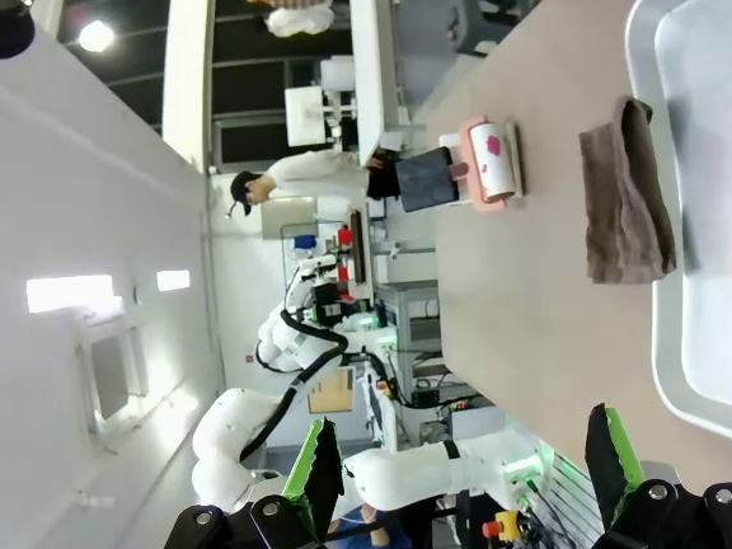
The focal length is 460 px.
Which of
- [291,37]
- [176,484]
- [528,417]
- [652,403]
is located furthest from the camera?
[291,37]

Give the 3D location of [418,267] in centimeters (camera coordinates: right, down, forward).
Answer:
(35.5, -4.8, 311.3)

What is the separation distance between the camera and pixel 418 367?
94.82 inches

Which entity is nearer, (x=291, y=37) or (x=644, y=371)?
(x=644, y=371)

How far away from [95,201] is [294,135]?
2801 mm

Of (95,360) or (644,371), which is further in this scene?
(95,360)

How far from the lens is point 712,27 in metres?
0.244

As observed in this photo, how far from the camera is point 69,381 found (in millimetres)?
2114

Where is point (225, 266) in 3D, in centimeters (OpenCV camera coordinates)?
(-162.7, -10.2, 521.3)

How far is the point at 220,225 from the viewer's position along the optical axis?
17.097 feet

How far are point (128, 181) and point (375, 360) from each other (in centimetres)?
234.3

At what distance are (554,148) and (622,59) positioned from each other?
164 mm

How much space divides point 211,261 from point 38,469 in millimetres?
3698

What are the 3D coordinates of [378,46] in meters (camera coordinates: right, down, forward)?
(0.046, -0.902, 1.685)

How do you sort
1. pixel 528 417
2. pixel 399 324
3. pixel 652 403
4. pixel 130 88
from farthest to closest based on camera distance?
pixel 130 88
pixel 399 324
pixel 528 417
pixel 652 403

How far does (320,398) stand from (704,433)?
305.0cm

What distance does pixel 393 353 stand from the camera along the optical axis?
7.633 ft

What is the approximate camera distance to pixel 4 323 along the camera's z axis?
63.67 inches

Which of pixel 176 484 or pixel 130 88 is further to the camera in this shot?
pixel 130 88

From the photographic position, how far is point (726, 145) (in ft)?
0.858

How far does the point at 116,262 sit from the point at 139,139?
114.6cm

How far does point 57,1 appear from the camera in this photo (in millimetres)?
3637

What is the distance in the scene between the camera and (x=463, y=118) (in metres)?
0.818
